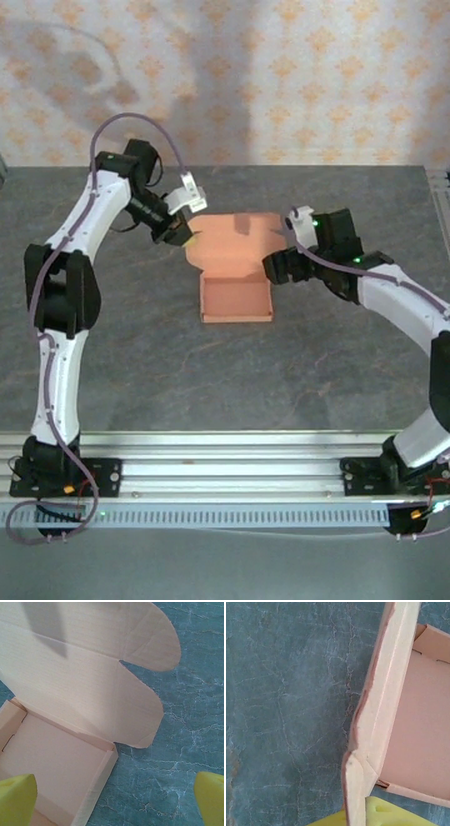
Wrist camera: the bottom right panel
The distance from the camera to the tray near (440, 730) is 22.7 centimeters.
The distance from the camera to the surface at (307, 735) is 20.9 centimeters.
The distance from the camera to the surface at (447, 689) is 23.8 centimeters.
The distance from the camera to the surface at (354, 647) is 23.6 centimeters.
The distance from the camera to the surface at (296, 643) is 22.8 centimeters.
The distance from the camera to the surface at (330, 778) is 20.3 centimeters.
